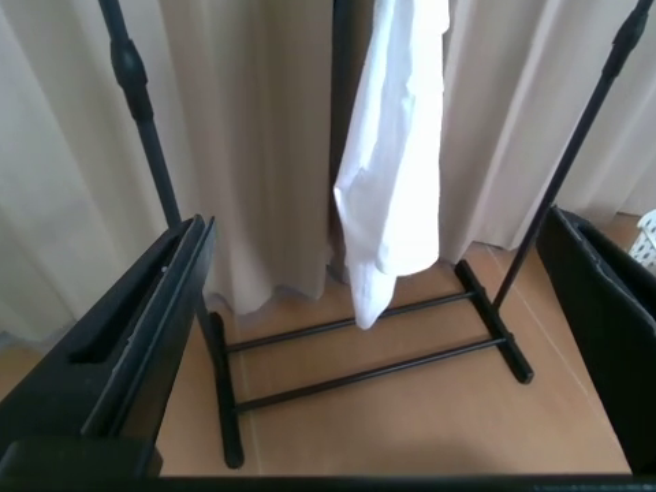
Q: What's the depth of pixel [473, 454] in this frame?
A. 0.592 m B. 1.033 m
A: B. 1.033 m
Q: Pixel [448, 213] nearer to the lens than pixel [432, 425]?
A. Yes B. No
A: B. No
Q: Distance of pixel [246, 438] from camera < 0.6 m?
A. No B. Yes
A: A. No
Q: How much distance separates the camera from pixel [271, 420]?
A. 0.714 m B. 1.096 m
A: B. 1.096 m
Q: quick q: pixel [289, 427] under 2 m from the cam?
A. Yes B. No
A: A. Yes
Q: depth from camera for pixel [429, 450]
A. 1.717 m B. 1.042 m C. 2.831 m
A: B. 1.042 m
